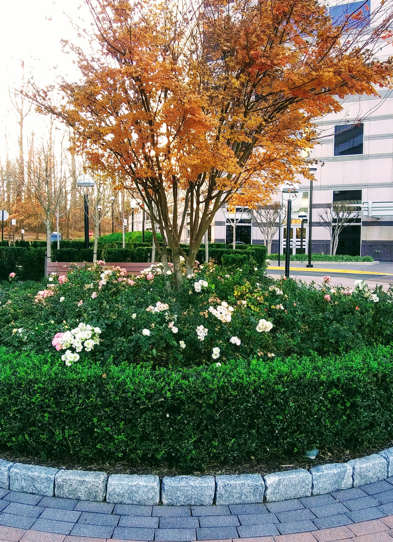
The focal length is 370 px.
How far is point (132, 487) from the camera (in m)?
2.469
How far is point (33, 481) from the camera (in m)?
2.561
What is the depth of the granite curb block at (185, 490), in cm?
246.3
